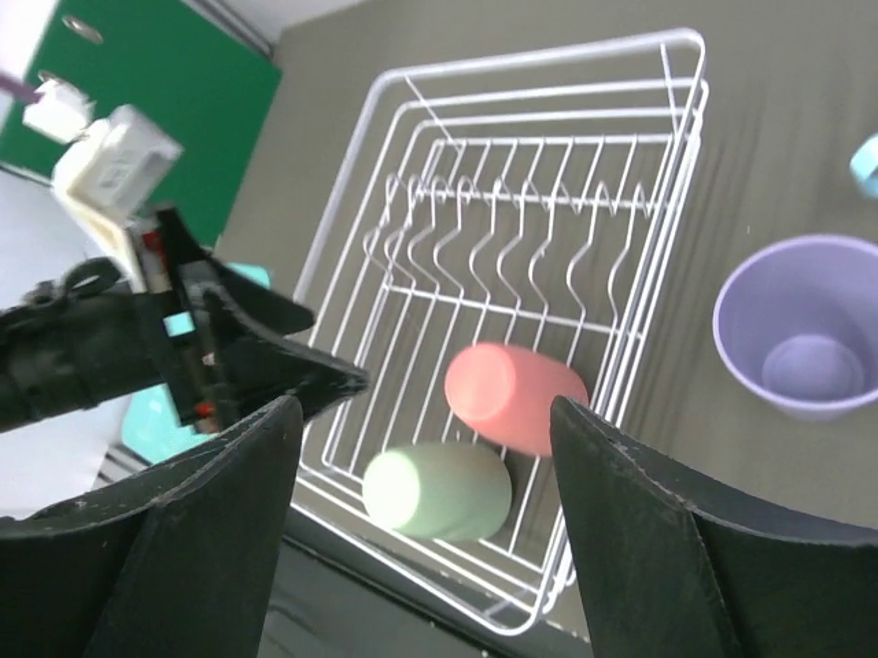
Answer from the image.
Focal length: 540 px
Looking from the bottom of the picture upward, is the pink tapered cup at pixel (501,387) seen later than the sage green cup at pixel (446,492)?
yes
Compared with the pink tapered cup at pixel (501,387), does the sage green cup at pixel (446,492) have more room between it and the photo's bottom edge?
no
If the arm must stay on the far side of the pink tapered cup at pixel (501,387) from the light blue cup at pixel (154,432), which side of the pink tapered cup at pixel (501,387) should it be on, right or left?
right
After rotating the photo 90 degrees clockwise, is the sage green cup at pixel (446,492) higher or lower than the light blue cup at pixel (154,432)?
lower
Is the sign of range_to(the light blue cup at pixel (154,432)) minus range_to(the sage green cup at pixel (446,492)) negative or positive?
positive
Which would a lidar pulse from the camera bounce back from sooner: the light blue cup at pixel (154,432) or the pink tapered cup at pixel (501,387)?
the pink tapered cup
